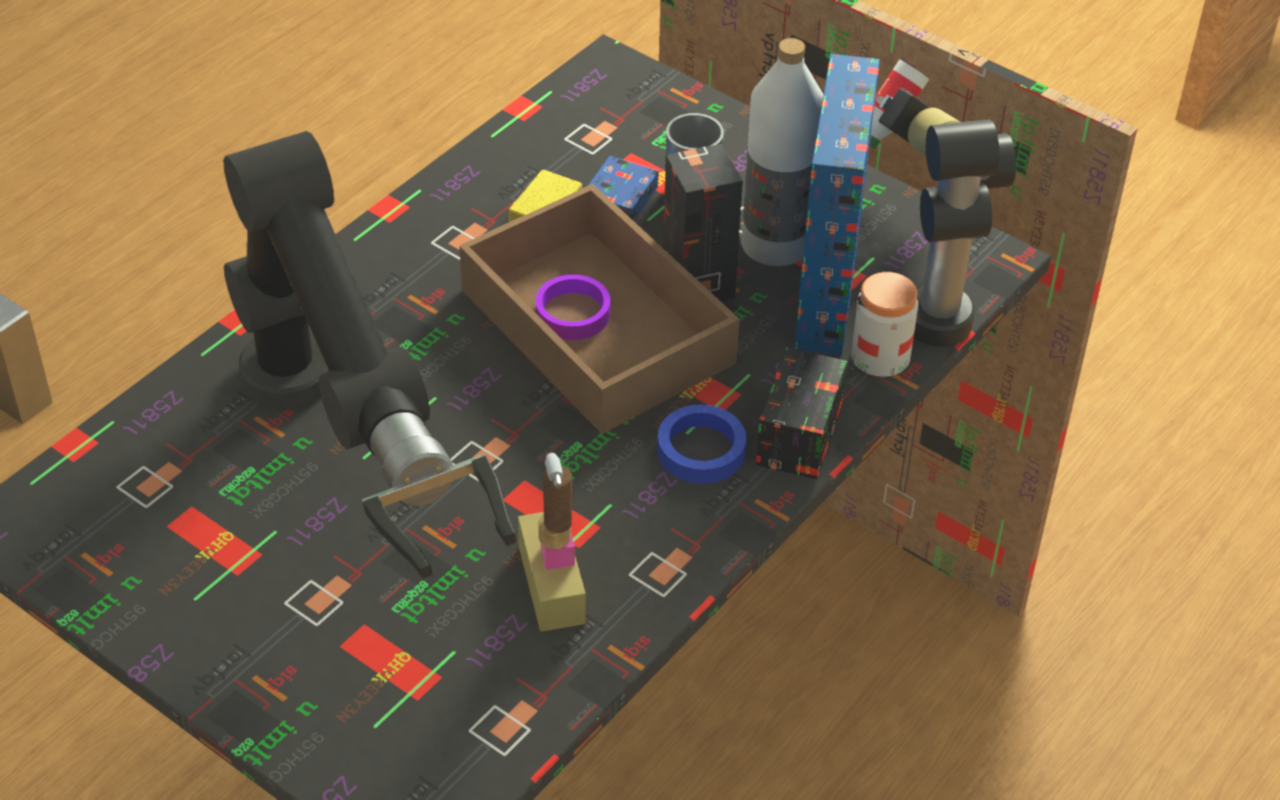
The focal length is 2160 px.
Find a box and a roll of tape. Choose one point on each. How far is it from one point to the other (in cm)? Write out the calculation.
Box: pixel (704, 216), depth ~ 257.4 cm
Roll of tape: pixel (695, 467), depth ~ 246.4 cm
Offset in the image plane ~ 29.6 cm
Depth offset = 257.4 - 246.4 = 11.0 cm
Distance = sqrt(offset in the image plane**2 + depth offset**2) = sqrt(29.6**2 + 11.0**2) = 31.6 cm
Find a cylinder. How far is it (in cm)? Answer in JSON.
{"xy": [557, 503], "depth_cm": 225.0}
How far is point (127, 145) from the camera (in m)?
4.248
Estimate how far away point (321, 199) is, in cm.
226.7
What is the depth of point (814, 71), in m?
3.052
